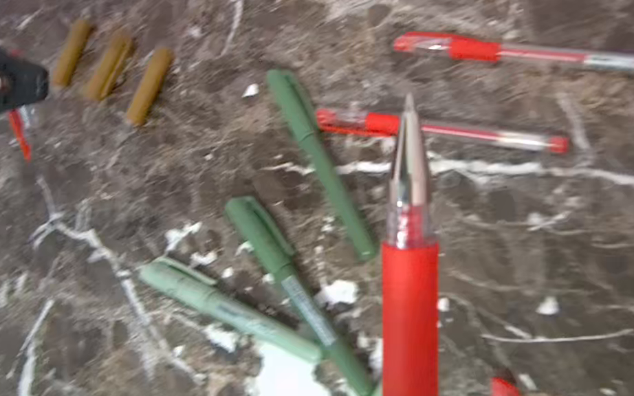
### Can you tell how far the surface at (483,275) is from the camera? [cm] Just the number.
22.8

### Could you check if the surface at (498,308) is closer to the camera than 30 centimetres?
Yes.

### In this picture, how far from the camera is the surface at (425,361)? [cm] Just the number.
8.3

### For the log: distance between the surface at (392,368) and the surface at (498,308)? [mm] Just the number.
158

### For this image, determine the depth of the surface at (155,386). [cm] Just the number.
31.9

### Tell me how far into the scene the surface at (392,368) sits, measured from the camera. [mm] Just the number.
84

